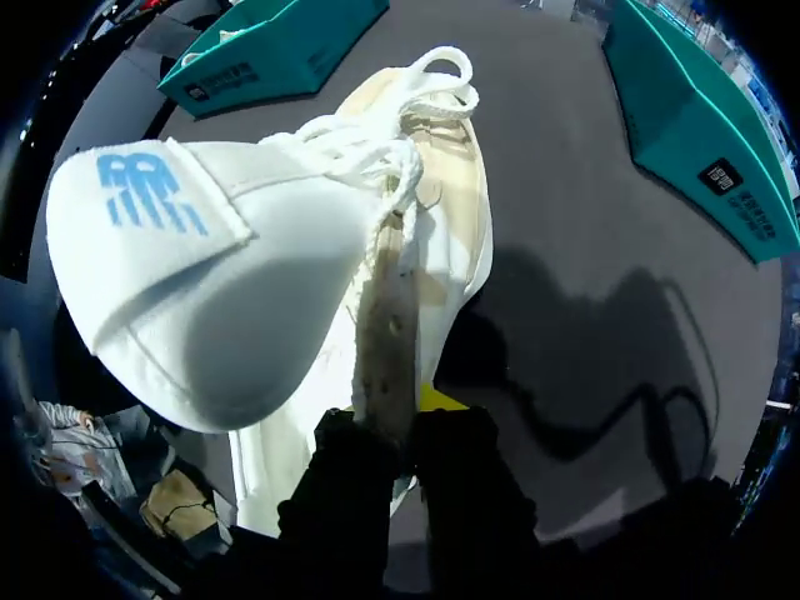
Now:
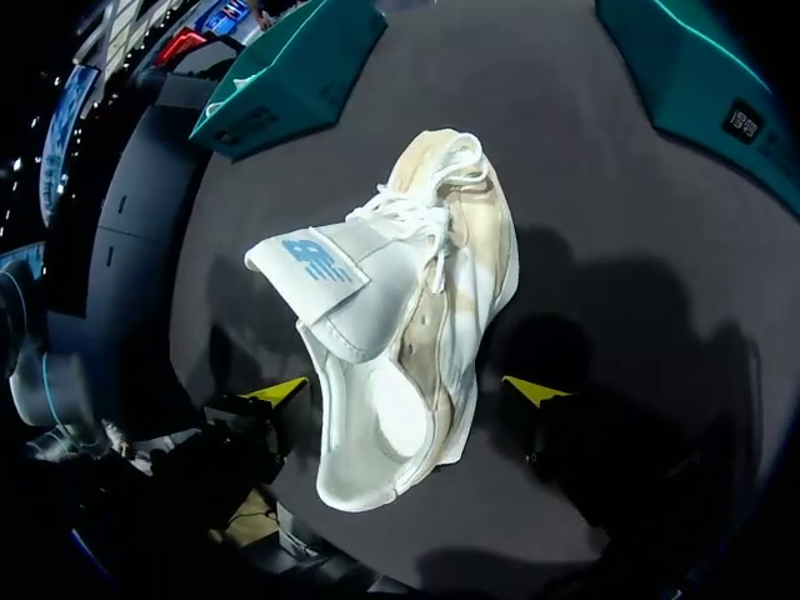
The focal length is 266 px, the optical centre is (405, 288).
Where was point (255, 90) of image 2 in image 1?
[241, 45]
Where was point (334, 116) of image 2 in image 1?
[316, 87]
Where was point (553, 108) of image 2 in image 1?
[543, 124]
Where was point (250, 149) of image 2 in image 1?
[217, 108]
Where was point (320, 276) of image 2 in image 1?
moved
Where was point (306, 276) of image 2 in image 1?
moved
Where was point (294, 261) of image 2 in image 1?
moved
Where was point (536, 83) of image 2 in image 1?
[532, 97]
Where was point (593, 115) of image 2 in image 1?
[580, 139]
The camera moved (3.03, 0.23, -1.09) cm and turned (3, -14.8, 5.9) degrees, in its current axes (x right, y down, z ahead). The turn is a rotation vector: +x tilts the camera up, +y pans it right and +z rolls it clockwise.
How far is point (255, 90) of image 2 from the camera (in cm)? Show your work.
Match in image 1: (241, 45)
Lens distortion: too large to triangulate
Estimated depth ≈ 23.9 cm
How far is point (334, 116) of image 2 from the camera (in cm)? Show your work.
Match in image 1: (316, 87)
Lens distortion: too large to triangulate
Estimated depth ≈ 32.0 cm
